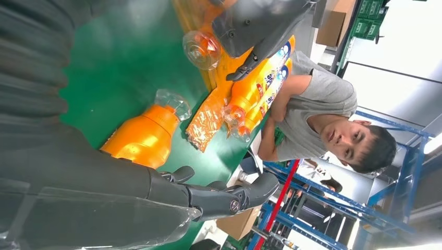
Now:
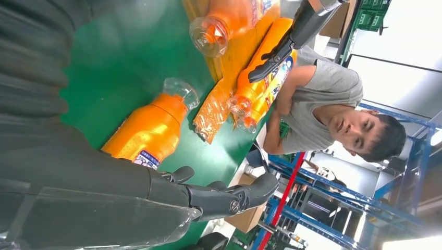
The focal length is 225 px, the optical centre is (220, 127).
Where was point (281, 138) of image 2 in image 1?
[276, 145]
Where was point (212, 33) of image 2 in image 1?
[205, 47]
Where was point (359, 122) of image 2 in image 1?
[350, 133]
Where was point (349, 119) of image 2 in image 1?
[340, 130]
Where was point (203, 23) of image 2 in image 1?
[196, 37]
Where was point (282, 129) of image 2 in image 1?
[277, 136]
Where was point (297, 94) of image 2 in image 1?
[292, 101]
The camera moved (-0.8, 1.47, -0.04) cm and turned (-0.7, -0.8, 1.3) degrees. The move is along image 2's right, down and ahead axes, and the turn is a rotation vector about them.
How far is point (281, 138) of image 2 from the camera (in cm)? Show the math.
In image 1: (276, 145)
Lens distortion: small
With the camera's turn undone = (276, 145) rotated by (0.7, 0.8, -1.3) degrees = (280, 141)
Parallax in y = 141 - 138 = 3 px, too small to triangulate
Depth ~ 104.9 cm
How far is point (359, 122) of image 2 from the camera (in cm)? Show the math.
In image 1: (350, 133)
Lens distortion: small
With the camera's turn undone = (350, 133) rotated by (0.7, 0.8, -1.3) degrees = (354, 127)
Parallax in x = 354 - 359 = -5 px, too small to triangulate
Depth ~ 68.6 cm
